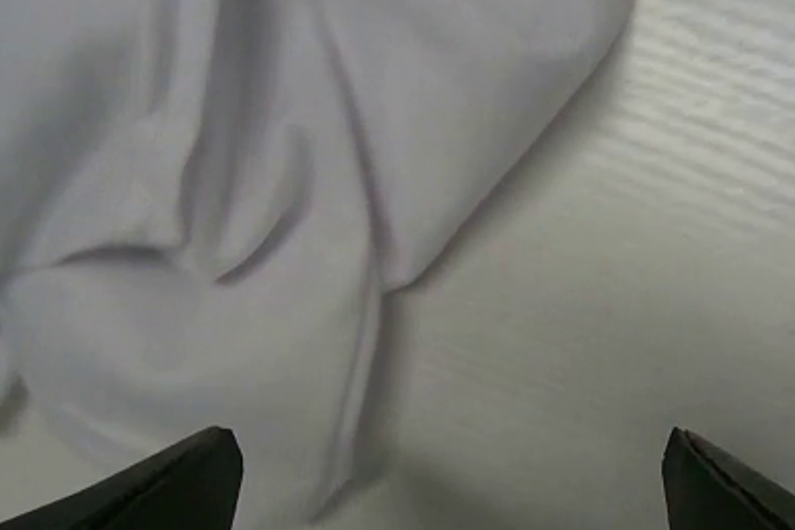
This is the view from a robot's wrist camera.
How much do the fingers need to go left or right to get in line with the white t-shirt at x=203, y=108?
57 millimeters to the left
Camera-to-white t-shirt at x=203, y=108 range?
approx. 176 millimeters
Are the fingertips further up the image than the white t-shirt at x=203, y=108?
no
